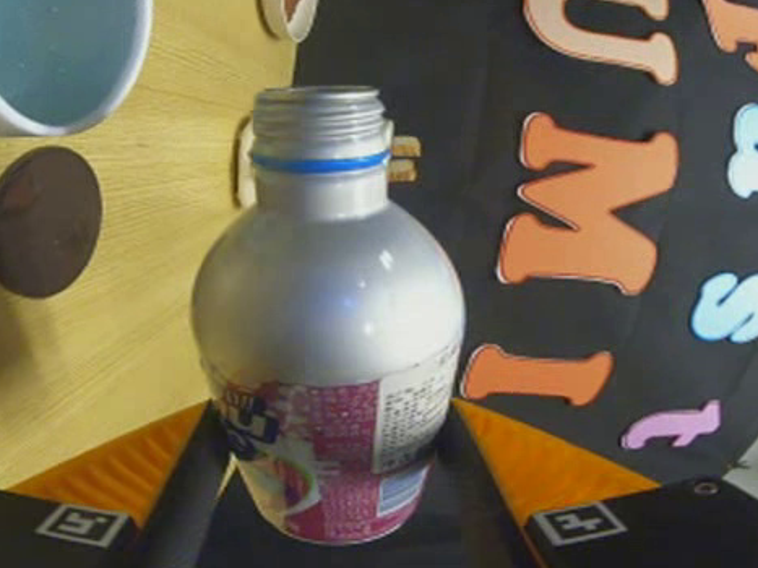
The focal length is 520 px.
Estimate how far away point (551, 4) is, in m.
0.752
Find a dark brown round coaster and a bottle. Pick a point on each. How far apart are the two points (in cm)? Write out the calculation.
Dark brown round coaster: at (41, 223), depth ≈ 25.6 cm
Bottle: at (330, 296), depth ≈ 10.3 cm
Offset across the image ≈ 15.5 cm
Depth offset = 25.6 - 10.3 = 15.3 cm
Distance = √(offset across the image² + depth offset²) = √(15.5² + 15.3²) = 21.8 cm
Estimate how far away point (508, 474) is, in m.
0.097
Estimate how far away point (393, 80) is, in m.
0.808
